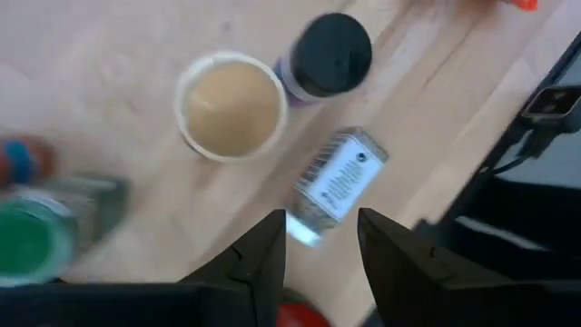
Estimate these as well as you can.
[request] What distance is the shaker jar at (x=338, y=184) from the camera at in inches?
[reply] 9.6
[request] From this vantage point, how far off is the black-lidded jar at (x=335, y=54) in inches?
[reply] 6.4
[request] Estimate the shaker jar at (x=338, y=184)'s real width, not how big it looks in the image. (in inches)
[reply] 2.0
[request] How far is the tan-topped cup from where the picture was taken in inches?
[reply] 6.0
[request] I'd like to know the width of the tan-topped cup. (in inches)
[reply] 2.3
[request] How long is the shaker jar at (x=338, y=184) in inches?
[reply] 4.2
